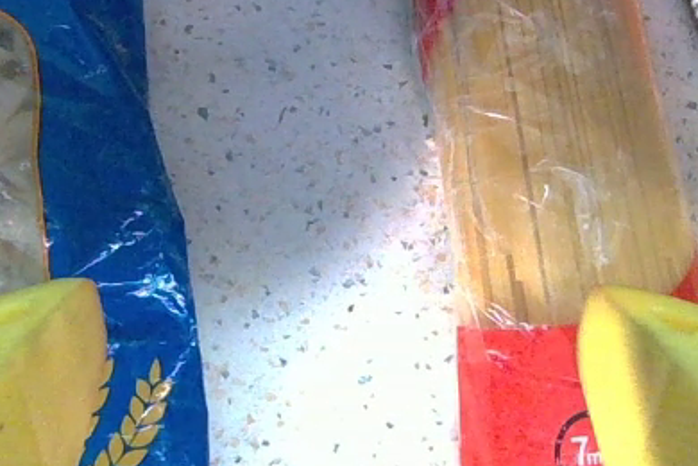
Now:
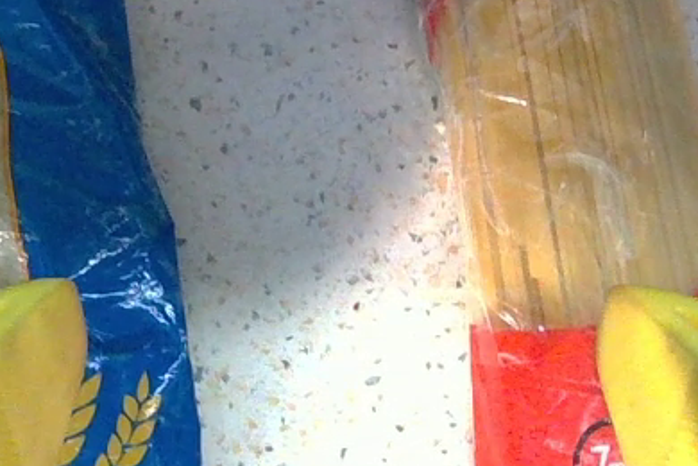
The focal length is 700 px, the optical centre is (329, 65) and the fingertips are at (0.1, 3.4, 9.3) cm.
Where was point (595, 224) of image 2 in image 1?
[574, 231]
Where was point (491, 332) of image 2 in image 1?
[478, 331]
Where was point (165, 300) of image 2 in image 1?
[177, 290]
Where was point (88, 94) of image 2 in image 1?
[111, 93]
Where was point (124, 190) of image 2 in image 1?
[141, 187]
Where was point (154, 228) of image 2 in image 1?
[167, 224]
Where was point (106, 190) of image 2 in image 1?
[124, 186]
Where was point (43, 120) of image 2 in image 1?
[70, 116]
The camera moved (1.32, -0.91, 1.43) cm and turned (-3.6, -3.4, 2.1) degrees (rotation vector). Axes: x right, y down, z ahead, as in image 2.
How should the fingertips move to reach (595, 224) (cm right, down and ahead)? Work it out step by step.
In image 1: (574, 231)
Lens distortion: small
With the camera's turn undone = (574, 231) rotated by (3.6, 3.4, -2.1) degrees = (623, 179)
Parallax in y = 179 − 224 = -45 px
Pixels from centre = 179 − 65 = 114 px
Depth = (focal length × move down − pixels from centre × move ahead) / parallax = (700 × (-0.91) − 114 × 1.43) / (-45) = (-637 − 163.02) / (-45) = -800.02 / (-45) = 17.8 cm
Right of the camera = (x − centre x) × depth / focal length = (595 − 329) × 17.8 / 700 = 6.8 cm
Down from the camera = (y − centre y) × depth / focal length = (224 − 65) × 17.8 / 700 = 4.0 cm
From the fingertips = (right, down, depth) − fingertips = (6.8, 4.0, 17.8) − (0.1, 3.4, 9.3) = (6.7, 0.6, 8.5) cm
Between the fingers? no
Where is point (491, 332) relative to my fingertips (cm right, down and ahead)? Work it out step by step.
In image 1: (478, 331)
Lens distortion: small
With the camera's turn undone = (478, 331) rotated by (3.6, 3.4, -2.1) degrees = (527, 279)
Parallax in y = 279 − 332 = -53 px
Pixels from centre = 279 − 65 = 214 px
Depth = (focal length × move down − pixels from centre × move ahead) / parallax = (700 × (-0.91) − 214 × 1.43) / (-53) = (-637 − 306.02) / (-53) = -943.02 / (-53) = 17.8 cm
Right of the camera = (x − centre x) × depth / focal length = (491 − 329) × 17.8 / 700 = 4.1 cm
Down from the camera = (y − centre y) × depth / focal length = (332 − 65) × 17.8 / 700 = 6.8 cm
From the fingertips = (right, down, depth) − fingertips = (4.1, 6.8, 17.8) − (0.1, 3.4, 9.3) = (4.0, 3.4, 8.5) cm
Between the fingers? no
